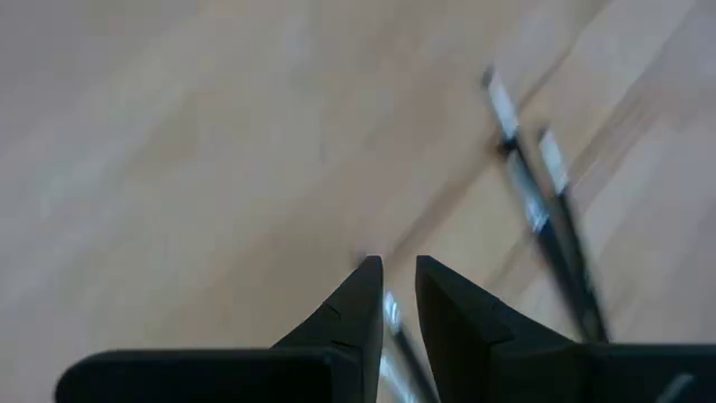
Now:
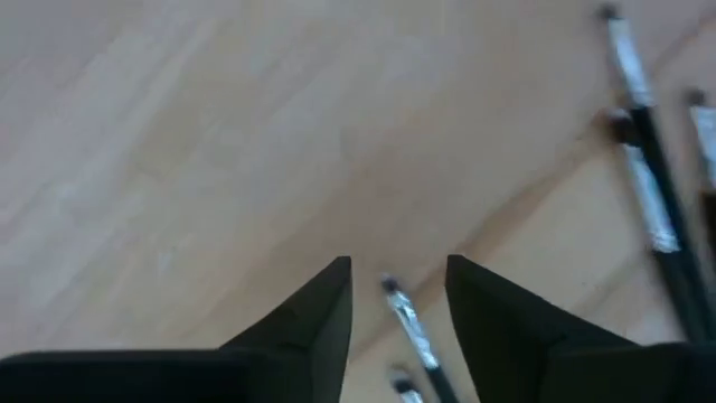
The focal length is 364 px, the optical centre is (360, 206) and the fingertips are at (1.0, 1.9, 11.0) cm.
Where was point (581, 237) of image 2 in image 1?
[487, 224]
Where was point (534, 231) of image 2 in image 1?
[456, 219]
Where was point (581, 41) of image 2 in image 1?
[468, 101]
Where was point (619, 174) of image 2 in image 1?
[504, 181]
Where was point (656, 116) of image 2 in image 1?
[522, 145]
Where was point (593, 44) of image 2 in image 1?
[477, 102]
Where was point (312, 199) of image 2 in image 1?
[291, 195]
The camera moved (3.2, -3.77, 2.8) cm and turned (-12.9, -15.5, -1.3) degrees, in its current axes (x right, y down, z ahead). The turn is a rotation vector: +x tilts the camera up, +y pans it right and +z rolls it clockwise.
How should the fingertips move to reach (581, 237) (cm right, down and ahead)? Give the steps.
In image 1: (487, 224)
Lens distortion: small
With the camera's turn undone = (487, 224) rotated by (12.9, 15.5, 1.3) degrees = (616, 142)
Parallax in y = 142 - 237 = -95 px
Pixels from centre = 142 - 206 = -64 px
Depth = (focal length × move down - pixels from centre × move ahead) / parallax = (364 × (-3.77) - (-64) × 2.8) / (-95) = (-1372.28 - (-179.2)) / (-95) = -1193.08 / (-95) = 12.6 cm
Right of the camera = (x - centre x) × depth / focal length = (581 - 360) × 12.6 / 364 = 7.6 cm
Down from the camera = (y - centre y) × depth / focal length = (237 - 206) × 12.6 / 364 = 1.1 cm
Offset = (right, down, depth) - fingertips = (7.6, 1.1, 12.6) - (1.0, 1.9, 11.0) = (6.6, -0.8, 1.6) cm
Between the fingers? no
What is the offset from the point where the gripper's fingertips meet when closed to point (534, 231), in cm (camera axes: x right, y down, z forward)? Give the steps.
In image 1: (456, 219)
Lens distortion: small
With the camera's turn undone = (456, 219) rotated by (12.9, 15.5, 1.3) degrees = (576, 136)
Parallax in y = 136 - 231 = -95 px
Pixels from centre = 136 - 206 = -70 px
Depth = (focal length × move down - pixels from centre × move ahead) / parallax = (364 × (-3.77) - (-70) × 2.8) / (-95) = (-1372.28 - (-196)) / (-95) = -1176.28 / (-95) = 12.4 cm
Right of the camera = (x - centre x) × depth / focal length = (534 - 360) × 12.4 / 364 = 5.9 cm
Down from the camera = (y - centre y) × depth / focal length = (231 - 206) × 12.4 / 364 = 0.9 cm
Offset = (right, down, depth) - fingertips = (5.9, 0.9, 12.4) - (1.0, 1.9, 11.0) = (4.9, -1.0, 1.4) cm
Between the fingers? no
